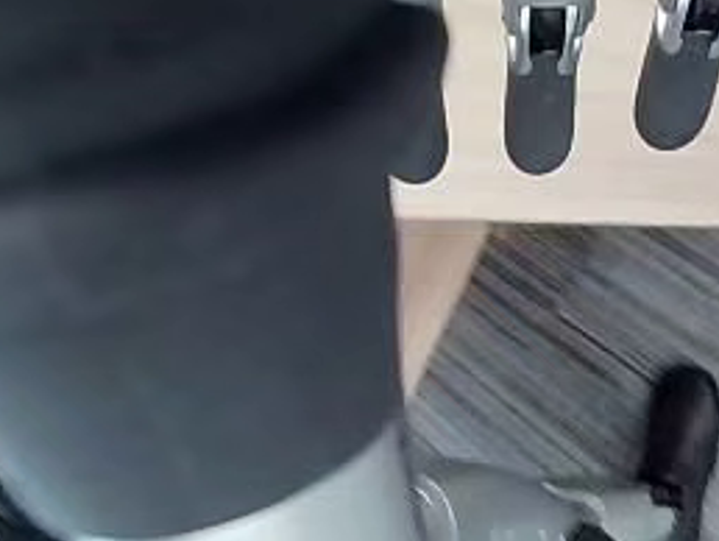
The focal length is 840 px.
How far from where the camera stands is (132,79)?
5.7 cm

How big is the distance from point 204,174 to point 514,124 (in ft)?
0.42

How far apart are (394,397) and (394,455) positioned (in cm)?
1.7

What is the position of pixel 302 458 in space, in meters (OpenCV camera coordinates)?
(-0.007, 0.024, 0.106)

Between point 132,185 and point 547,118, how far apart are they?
12.8 cm

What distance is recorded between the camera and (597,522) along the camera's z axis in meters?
0.58

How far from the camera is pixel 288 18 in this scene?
0.06m

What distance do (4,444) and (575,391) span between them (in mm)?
774

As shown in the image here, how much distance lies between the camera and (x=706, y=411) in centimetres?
71.2

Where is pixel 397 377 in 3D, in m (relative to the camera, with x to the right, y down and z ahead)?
(0.005, 0.014, 0.108)

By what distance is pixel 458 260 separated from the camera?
0.92 m

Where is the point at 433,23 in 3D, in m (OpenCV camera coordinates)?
(0.006, -0.018, 0.065)

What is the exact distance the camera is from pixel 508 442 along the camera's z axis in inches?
34.41

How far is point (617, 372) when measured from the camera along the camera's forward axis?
788 mm

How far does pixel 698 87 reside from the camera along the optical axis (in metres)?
0.16

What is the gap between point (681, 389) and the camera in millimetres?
719

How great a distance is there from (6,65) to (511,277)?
83.3cm

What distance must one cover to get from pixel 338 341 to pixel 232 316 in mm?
14
